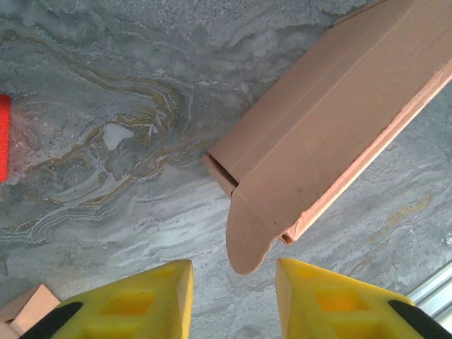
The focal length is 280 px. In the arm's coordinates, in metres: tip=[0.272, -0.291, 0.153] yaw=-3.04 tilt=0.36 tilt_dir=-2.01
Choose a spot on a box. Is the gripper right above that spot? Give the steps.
Box: at (22, 312)
Spot straight below the gripper: (200, 190)
Offset right in the image: about -0.124 m
Offset up in the image: about -0.073 m
Image right, in the arm's axes = (cos(yaw), sin(yaw)) = (cos(-3.04), sin(-3.04)) = (-0.995, -0.101)
Image up, in the arm's axes = (-sin(yaw), cos(yaw)) = (0.101, -0.995)
Move = offset right * image right + offset up * image up = -0.124 * (-0.995, -0.101) + (-0.073) * (0.101, -0.995) = (0.116, 0.085) m
New position = tip + move = (0.272, -0.291) + (0.116, 0.085) = (0.388, -0.206) m
Distance to move = sqrt(0.116^2 + 0.085^2) = 0.144 m
Lined up (within 0.02 m)? 0.144 >= 0.02, so no
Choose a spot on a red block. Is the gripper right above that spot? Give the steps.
Red block: at (5, 100)
Spot straight below the gripper: (200, 190)
Offset right in the image: about -0.131 m
Offset up in the image: about 0.070 m
Image right, in the arm's axes = (cos(yaw), sin(yaw)) = (cos(-3.04), sin(-3.04)) = (-0.995, -0.101)
Image up, in the arm's axes = (-sin(yaw), cos(yaw)) = (0.101, -0.995)
Move = offset right * image right + offset up * image up = -0.131 * (-0.995, -0.101) + 0.070 * (0.101, -0.995) = (0.137, -0.056) m
New position = tip + move = (0.272, -0.291) + (0.137, -0.056) = (0.409, -0.347) m
Distance to move = sqrt(0.137^2 + (-0.056)^2) = 0.148 m
Lined up (within 0.02 m)? 0.148 >= 0.02, so no
